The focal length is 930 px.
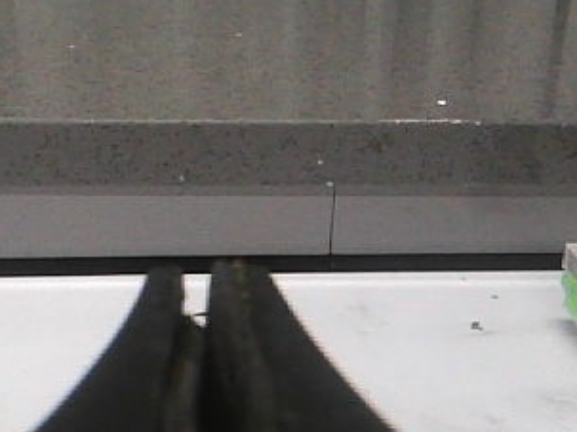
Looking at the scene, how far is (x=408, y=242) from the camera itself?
0.571 metres

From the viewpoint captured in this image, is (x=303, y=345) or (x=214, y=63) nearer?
(x=303, y=345)

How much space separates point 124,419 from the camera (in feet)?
0.266

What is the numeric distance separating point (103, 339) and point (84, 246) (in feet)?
0.268

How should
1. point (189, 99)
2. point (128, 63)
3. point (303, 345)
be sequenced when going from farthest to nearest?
point (128, 63) > point (189, 99) > point (303, 345)

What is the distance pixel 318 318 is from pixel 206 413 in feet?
1.339

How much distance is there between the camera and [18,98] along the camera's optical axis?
52.9 cm

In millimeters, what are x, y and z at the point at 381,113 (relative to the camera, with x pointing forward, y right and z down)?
(532, 53, -58)

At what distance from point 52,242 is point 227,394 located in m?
0.461

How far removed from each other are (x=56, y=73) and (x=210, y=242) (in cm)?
14.8

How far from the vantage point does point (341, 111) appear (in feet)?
1.748

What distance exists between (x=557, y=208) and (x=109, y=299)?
0.878ft

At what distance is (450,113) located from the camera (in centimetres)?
53.7

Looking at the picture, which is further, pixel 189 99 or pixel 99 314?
pixel 189 99

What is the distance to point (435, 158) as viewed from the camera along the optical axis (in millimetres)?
532

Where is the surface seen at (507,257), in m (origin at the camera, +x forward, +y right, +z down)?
(0.584, 0.132, 0.024)

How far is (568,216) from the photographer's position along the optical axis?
0.575 meters

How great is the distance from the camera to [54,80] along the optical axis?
1.845ft

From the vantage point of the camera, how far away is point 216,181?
1.721 feet

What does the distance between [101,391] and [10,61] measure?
548mm

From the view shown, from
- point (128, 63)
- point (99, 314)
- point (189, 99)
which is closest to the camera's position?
point (99, 314)

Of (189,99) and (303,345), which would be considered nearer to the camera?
(303,345)

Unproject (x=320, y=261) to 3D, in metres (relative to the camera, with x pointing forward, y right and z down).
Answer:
(0.567, 0.019, 0.027)
